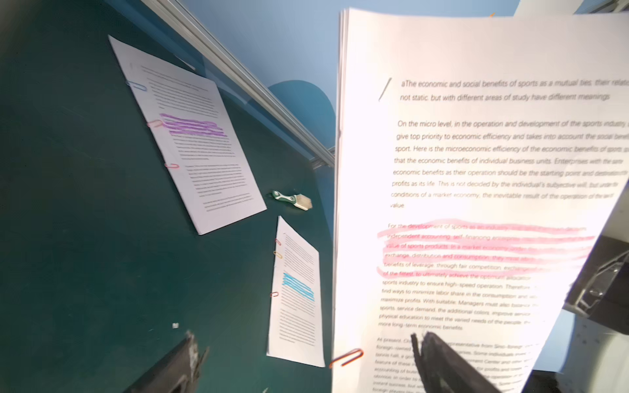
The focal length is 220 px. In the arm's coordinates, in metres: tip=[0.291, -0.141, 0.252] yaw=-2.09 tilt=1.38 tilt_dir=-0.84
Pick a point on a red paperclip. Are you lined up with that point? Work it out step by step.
Red paperclip: pixel (357, 349)
Where the gripper would land if lowered vertically: (72, 381)
Error right in the image ≈ 0.096 m
Error up in the image ≈ 0.014 m
Image right, in the arm's axes = (cos(yaw), sin(yaw)) = (cos(-2.09), sin(-2.09)) = (-0.496, -0.868)
Image up, in the arm's axes = (-sin(yaw), cos(yaw)) = (0.868, -0.496)
Move = error right × image right + error up × image up = 0.096 × (-0.496, -0.868) + 0.014 × (0.868, -0.496) = (-0.035, -0.090) m
Target = tip + move = (0.291, -0.141) + (-0.035, -0.090) = (0.256, -0.231) m
Distance to move = √((-0.035)² + (-0.090)²) = 0.097 m
Lined up (within 0.02 m)? 0.097 ≥ 0.02, so no
